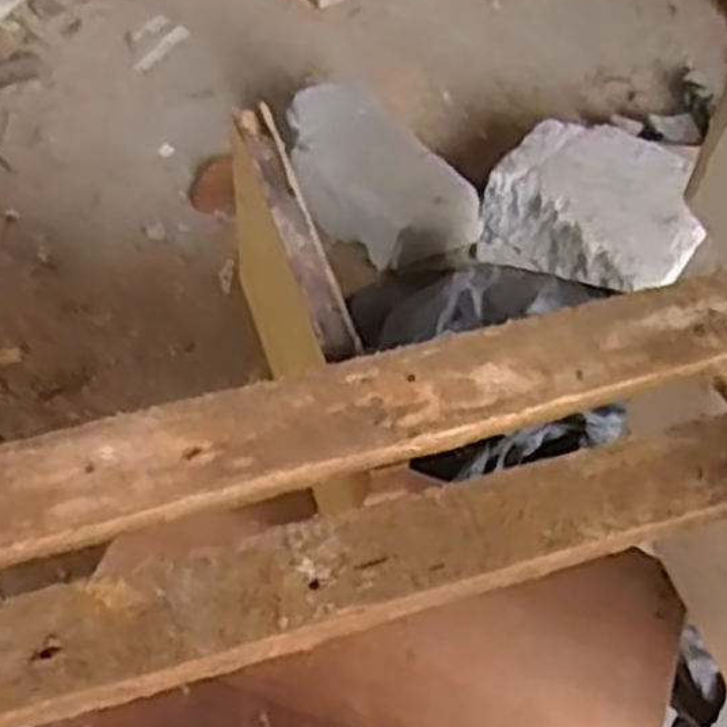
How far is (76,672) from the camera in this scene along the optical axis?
37.9 cm

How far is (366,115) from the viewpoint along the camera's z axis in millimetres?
1019

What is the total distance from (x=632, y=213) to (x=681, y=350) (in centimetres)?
52.8

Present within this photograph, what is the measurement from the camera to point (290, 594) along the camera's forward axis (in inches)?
15.83

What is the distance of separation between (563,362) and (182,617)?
0.208 m

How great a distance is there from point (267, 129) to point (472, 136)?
22.13 inches

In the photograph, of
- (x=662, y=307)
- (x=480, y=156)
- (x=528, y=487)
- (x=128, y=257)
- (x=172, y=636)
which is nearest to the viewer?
(x=172, y=636)

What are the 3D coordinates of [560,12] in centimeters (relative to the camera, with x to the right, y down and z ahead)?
(23.3, -41.4, 126.9)

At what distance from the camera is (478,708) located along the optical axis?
54.6 cm

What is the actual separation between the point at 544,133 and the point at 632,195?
11.5cm

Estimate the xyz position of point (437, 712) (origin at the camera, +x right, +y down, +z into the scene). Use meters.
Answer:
(0.039, 0.183, 0.545)

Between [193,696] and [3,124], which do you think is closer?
[193,696]

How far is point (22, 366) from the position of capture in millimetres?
926

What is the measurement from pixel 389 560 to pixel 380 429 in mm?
66

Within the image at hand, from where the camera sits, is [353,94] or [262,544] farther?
[353,94]

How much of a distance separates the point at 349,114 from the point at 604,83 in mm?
343

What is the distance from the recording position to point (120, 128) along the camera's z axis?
109.2 cm

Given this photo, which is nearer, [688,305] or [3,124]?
[688,305]

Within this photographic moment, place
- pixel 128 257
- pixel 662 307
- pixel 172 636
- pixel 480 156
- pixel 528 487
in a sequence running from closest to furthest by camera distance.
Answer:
pixel 172 636 < pixel 528 487 < pixel 662 307 < pixel 128 257 < pixel 480 156

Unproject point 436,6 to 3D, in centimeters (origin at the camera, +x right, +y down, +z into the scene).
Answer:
(8.4, -41.4, 124.4)

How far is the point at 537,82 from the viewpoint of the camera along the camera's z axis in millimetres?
1184

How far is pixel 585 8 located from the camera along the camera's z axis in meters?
1.282

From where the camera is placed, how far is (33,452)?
436 mm
